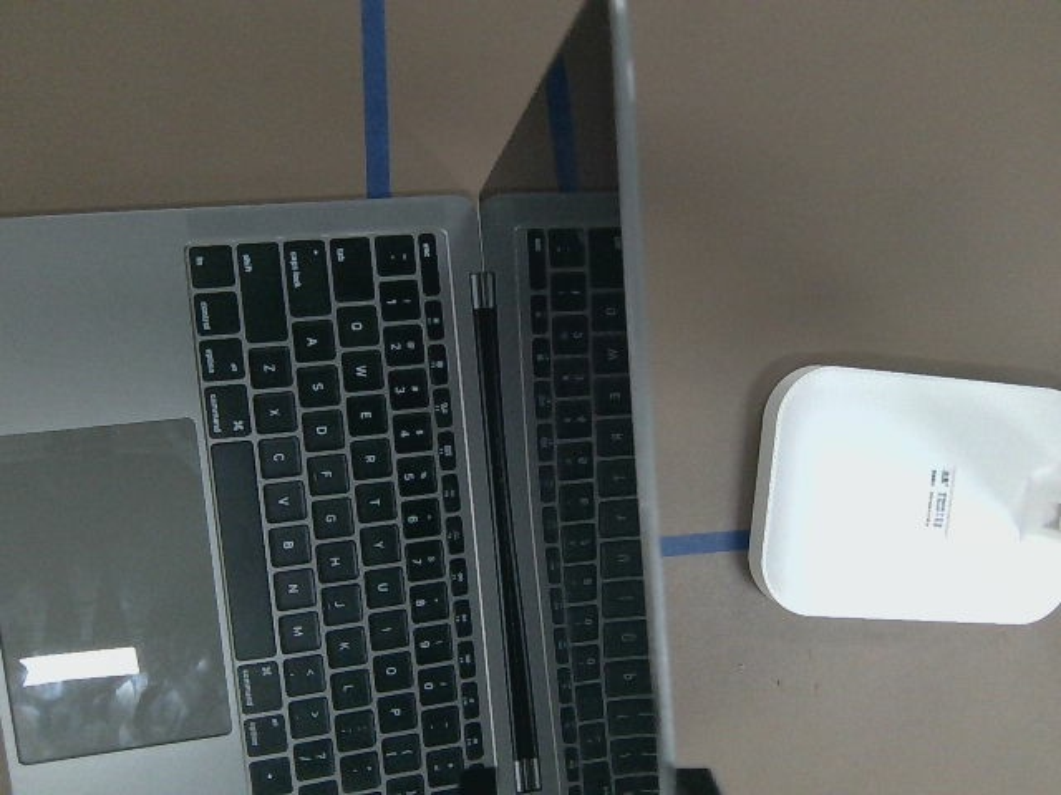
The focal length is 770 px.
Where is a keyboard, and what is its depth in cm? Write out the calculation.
Position in the image: (322, 335)
Opposite edges: (220, 529), (464, 503)
Size in pixels = √((464 - 220)² + (529 - 503)²) = 245 px
True size ≈ 10.3 cm
Depth = focal length × true size / size in pixels = 770 × 10.3 / 245 = 32.4 cm
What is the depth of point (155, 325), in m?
0.317
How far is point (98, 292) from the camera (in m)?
0.313
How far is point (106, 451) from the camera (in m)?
0.316
